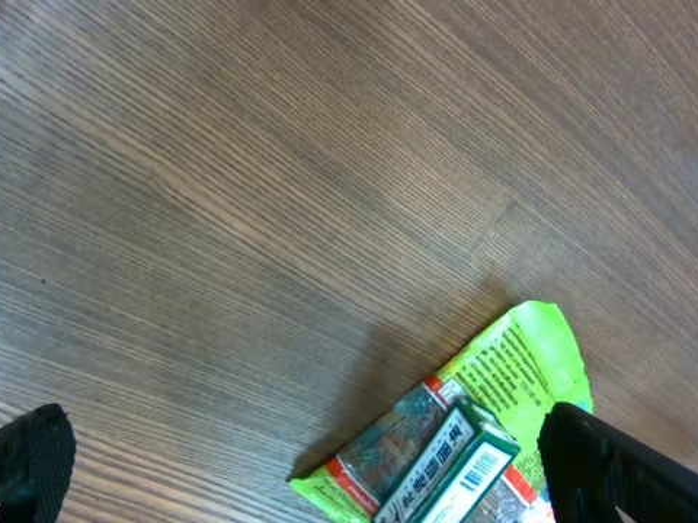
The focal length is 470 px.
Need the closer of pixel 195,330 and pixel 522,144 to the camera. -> Pixel 195,330, it seems.
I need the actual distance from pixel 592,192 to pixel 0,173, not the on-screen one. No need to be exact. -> About 0.31 metres apart.
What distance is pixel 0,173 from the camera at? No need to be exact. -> 0.18 metres.
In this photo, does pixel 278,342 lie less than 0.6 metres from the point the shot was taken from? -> yes
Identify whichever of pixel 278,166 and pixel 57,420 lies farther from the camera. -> Pixel 278,166 is more distant.
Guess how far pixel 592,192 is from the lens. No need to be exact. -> 0.29 metres or so.
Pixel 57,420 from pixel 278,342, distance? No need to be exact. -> Straight line: 0.16 metres.
